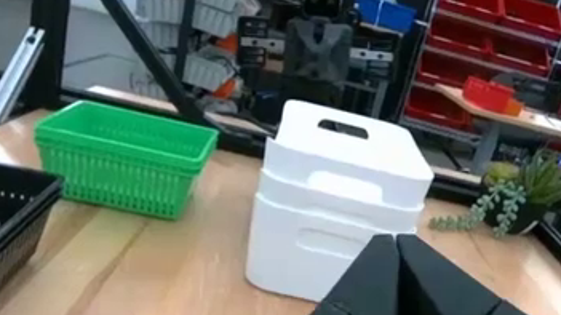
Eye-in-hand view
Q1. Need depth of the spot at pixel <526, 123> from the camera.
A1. 227.7 cm

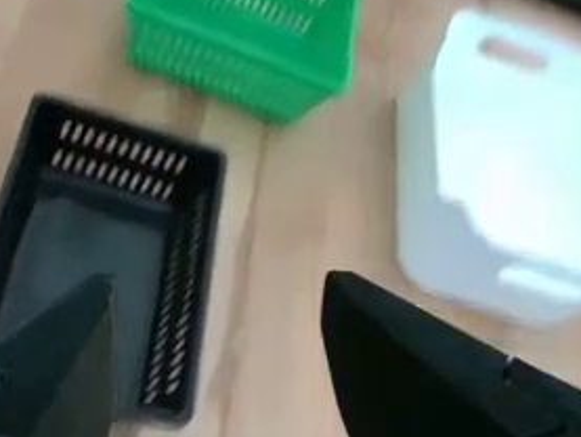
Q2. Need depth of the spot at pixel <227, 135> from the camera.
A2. 45.8 cm

